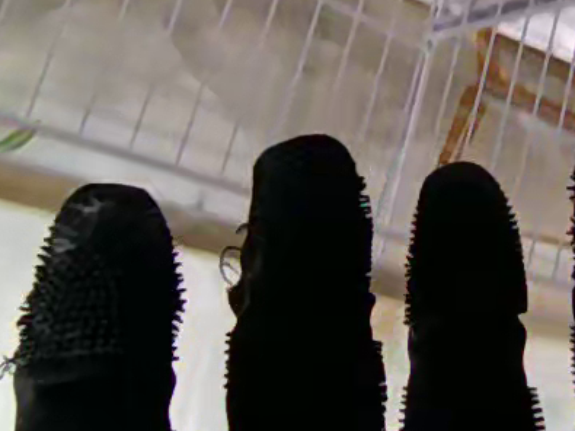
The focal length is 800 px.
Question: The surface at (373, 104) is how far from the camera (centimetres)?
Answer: 67.7 cm

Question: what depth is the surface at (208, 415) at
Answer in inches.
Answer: 24.0 in

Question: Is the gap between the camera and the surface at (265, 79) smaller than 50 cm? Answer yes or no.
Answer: no

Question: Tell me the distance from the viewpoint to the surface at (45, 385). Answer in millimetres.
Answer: 104 mm

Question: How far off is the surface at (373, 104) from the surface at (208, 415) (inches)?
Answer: 10.8 in

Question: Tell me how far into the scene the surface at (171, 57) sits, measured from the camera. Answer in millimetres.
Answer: 653 mm

